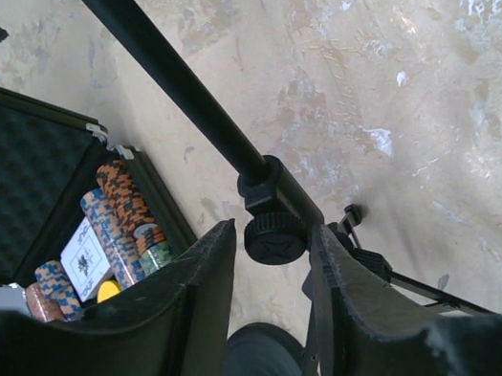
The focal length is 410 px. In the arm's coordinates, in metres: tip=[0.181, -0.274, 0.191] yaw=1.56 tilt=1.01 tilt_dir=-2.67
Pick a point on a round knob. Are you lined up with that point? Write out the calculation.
Round knob: at (275, 238)
Where the gripper would land, going straight down: (272, 232)
Error right in the image: about 0.008 m
Error up in the image: about -0.001 m
Image right, in the arm's axes = (cos(yaw), sin(yaw)) = (cos(1.56), sin(1.56)) = (0.011, 1.000)
Image up, in the arm's axes = (-sin(yaw), cos(yaw)) = (-1.000, 0.011)
Move = error right * image right + error up * image up = 0.008 * (0.011, 1.000) + (-0.001) * (-1.000, 0.011) = (0.001, 0.008) m
Target = tip + move = (0.181, -0.274) + (0.001, 0.008) = (0.182, -0.266) m
Length of the move = sqrt(0.001^2 + 0.008^2) = 0.008 m
Lined up (within 0.02 m)? 0.008 < 0.02, so yes
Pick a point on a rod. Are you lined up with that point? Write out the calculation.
Rod: at (170, 76)
Where the gripper would land, going straight down: (272, 232)
Error right in the image: about -0.006 m
Error up in the image: about 0.050 m
Image right, in the arm's axes = (cos(yaw), sin(yaw)) = (cos(1.56), sin(1.56)) = (0.011, 1.000)
Image up, in the arm's axes = (-sin(yaw), cos(yaw)) = (-1.000, 0.011)
Move = error right * image right + error up * image up = -0.006 * (0.011, 1.000) + 0.050 * (-1.000, 0.011) = (-0.050, -0.005) m
Target = tip + move = (0.181, -0.274) + (-0.050, -0.005) = (0.131, -0.279) m
Length of the move = sqrt((-0.050)^2 + (-0.005)^2) = 0.050 m
Lined up (within 0.02 m)? 0.050 >= 0.02, so no
